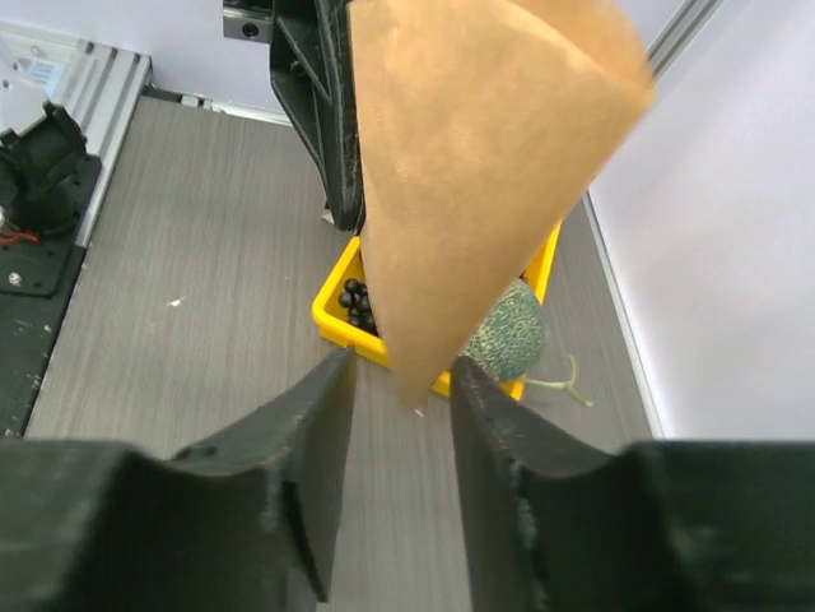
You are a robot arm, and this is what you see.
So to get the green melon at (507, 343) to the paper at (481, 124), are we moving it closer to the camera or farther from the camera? Closer
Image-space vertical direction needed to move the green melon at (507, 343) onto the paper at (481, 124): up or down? Up
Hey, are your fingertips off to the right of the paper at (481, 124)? No
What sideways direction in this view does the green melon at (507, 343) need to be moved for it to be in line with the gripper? Left
